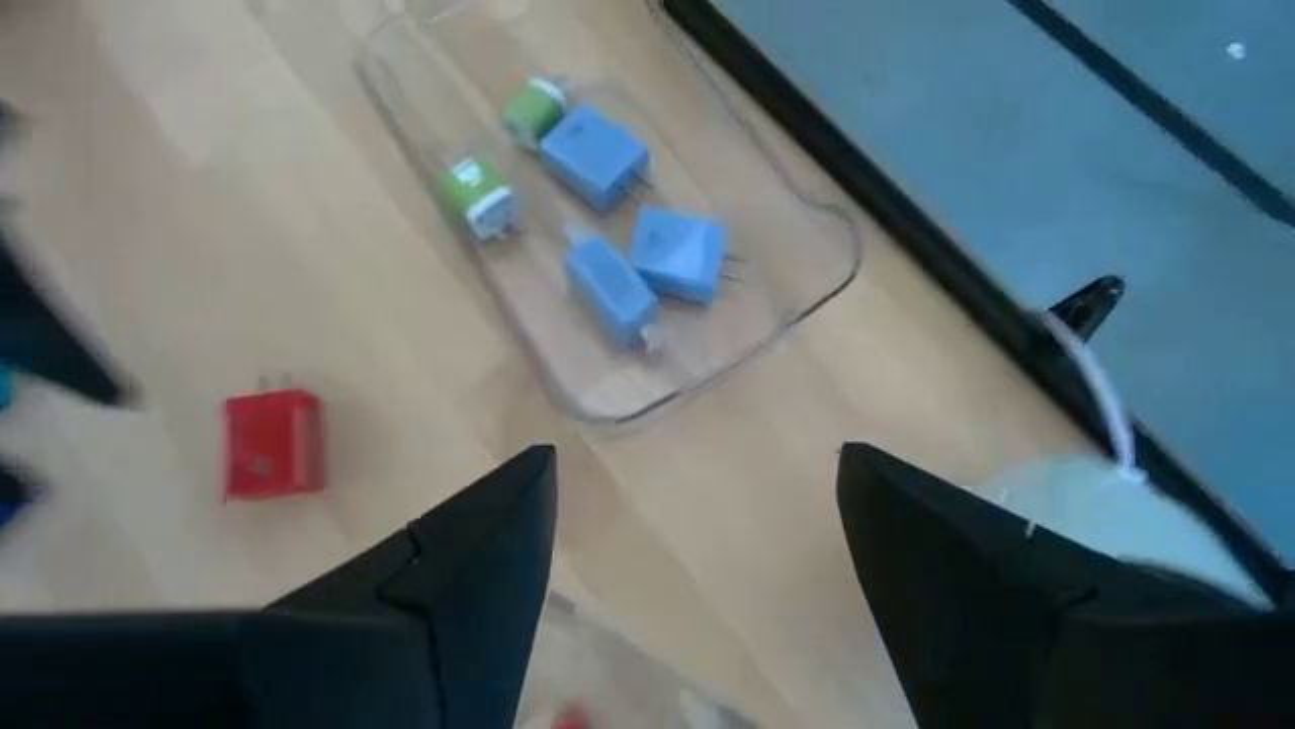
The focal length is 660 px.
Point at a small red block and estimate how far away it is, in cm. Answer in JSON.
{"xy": [272, 418], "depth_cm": 36.4}
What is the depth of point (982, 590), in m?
0.069
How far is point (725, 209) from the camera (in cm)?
43.8
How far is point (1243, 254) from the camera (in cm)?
140.3
